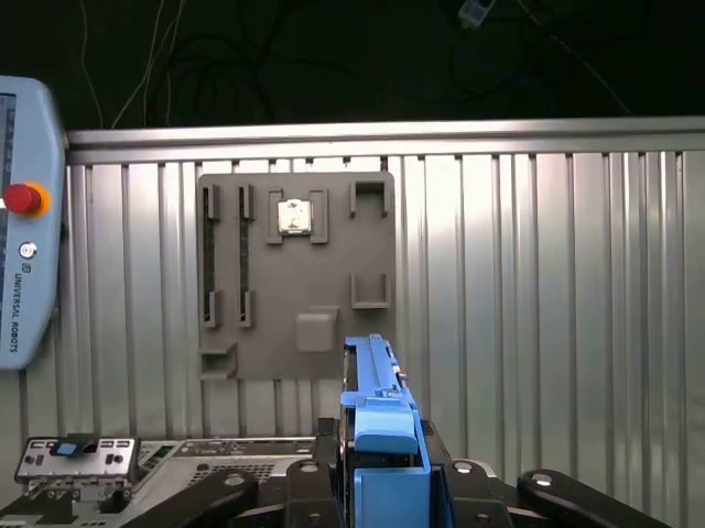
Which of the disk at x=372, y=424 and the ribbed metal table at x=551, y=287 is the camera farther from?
The ribbed metal table is further.
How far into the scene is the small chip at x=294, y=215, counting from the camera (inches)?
Approximately 17.6in.
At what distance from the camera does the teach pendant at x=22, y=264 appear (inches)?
Roughly 17.0in from the viewpoint.
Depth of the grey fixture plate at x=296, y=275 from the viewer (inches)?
About 18.1in.
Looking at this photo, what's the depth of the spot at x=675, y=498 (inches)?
It's roughly 18.6in from the lens.
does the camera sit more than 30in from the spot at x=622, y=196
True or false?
false
